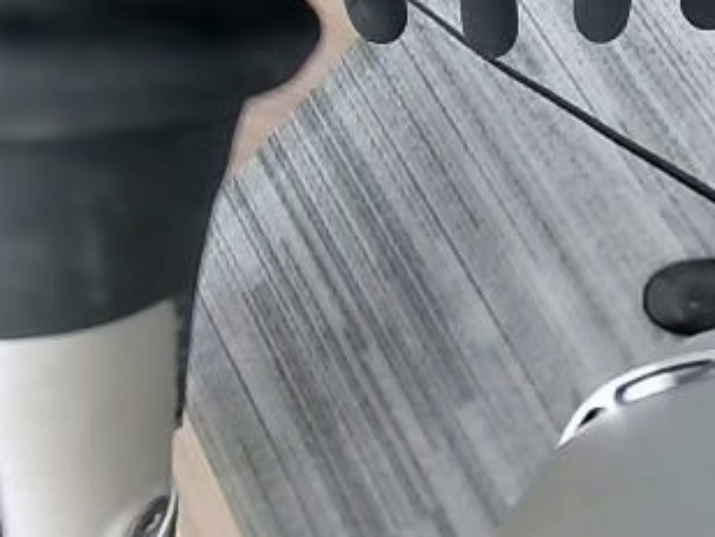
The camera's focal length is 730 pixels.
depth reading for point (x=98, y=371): 8.2 cm
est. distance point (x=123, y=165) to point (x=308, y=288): 63.0 cm
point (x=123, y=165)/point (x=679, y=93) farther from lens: point (x=679, y=93)
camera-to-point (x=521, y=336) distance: 60.7 cm
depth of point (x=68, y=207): 6.9 cm
